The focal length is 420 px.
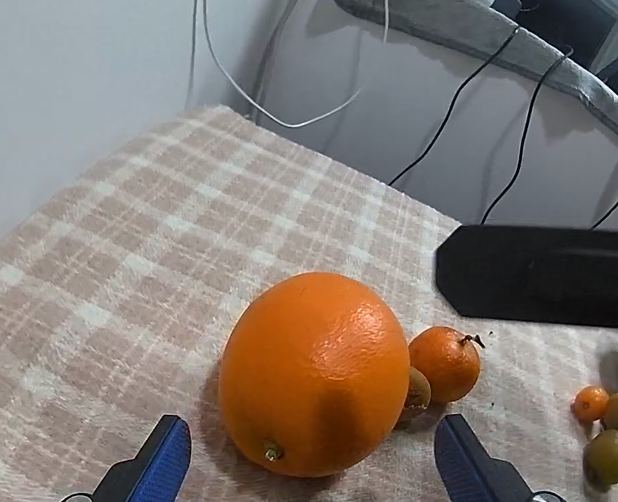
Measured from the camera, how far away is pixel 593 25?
90.9 centimetres

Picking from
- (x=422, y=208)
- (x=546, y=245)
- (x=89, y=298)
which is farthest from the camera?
(x=422, y=208)

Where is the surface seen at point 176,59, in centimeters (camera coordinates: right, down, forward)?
(-9.8, -14.6, 27.7)

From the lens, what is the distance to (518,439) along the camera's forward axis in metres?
0.18

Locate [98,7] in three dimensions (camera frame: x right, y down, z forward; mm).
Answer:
(-104, -127, 164)

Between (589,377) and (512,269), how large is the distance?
0.27m

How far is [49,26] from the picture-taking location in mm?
139

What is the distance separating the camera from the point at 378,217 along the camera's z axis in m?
0.30

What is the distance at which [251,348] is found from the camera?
119 mm

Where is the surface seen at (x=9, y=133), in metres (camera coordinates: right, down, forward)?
(-0.134, -0.059, 0.147)

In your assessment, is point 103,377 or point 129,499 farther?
point 103,377

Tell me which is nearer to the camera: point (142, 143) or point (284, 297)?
point (284, 297)

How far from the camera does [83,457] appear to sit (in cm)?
11.1

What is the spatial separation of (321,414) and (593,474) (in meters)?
0.20

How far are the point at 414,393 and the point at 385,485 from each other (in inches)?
1.58

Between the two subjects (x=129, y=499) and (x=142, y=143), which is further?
(x=142, y=143)

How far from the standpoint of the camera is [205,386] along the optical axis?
151mm

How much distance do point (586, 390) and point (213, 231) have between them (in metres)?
0.25

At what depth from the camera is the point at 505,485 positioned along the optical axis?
0.239 ft

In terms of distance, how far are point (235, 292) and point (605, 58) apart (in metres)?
1.34

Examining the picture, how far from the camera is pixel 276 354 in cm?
11.4

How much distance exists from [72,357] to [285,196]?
176mm

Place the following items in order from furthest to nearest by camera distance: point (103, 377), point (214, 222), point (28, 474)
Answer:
point (214, 222)
point (103, 377)
point (28, 474)
